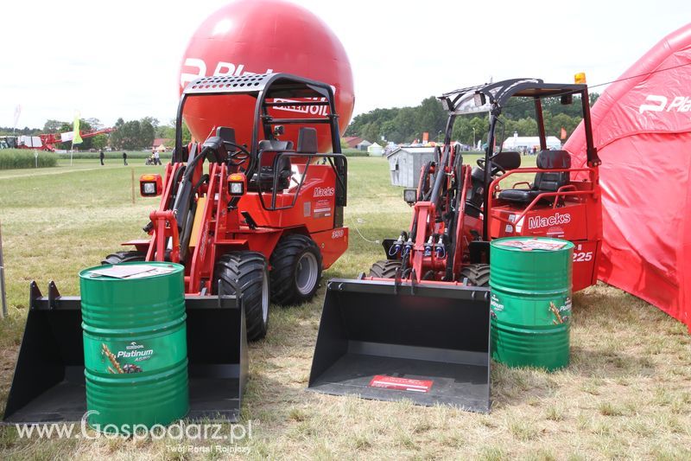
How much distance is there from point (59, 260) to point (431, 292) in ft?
22.6

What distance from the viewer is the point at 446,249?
569cm

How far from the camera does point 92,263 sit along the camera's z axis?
910 centimetres

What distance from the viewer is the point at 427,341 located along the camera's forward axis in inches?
191

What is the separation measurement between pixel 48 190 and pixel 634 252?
844 inches

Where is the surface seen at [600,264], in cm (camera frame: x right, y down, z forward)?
(314, 41, 776)

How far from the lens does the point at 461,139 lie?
7105 millimetres

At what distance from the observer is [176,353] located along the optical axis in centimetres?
378

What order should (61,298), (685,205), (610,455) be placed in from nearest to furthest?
(610,455)
(61,298)
(685,205)

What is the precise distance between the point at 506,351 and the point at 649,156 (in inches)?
141

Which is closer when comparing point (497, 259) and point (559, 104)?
point (497, 259)

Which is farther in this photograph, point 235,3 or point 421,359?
point 235,3

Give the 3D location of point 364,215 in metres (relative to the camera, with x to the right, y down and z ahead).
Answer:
(0.44, -0.35, 14.84)

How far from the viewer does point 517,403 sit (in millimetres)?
4164

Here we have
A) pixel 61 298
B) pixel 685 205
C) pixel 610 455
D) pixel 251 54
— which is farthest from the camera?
pixel 251 54

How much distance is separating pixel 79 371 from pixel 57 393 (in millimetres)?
226

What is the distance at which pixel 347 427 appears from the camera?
3.82 meters

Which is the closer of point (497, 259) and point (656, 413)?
point (656, 413)

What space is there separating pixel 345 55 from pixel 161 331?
7.50m

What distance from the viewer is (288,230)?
22.6 ft

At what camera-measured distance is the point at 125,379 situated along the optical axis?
362 cm

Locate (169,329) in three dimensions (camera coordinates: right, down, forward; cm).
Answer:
(-103, 58, 371)

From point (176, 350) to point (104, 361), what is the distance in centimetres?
40
